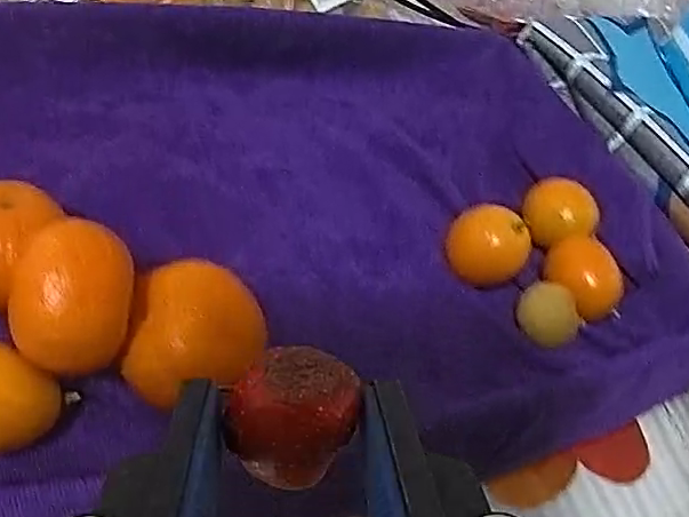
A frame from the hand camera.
The small red fruit at (290, 415) — how wide is it in reality, in cm? A rough figure will do.

2 centimetres

Which is farther from the spot the photo was taken from, the small red fruit at (290, 415) or the purple towel at (303, 152)?

the purple towel

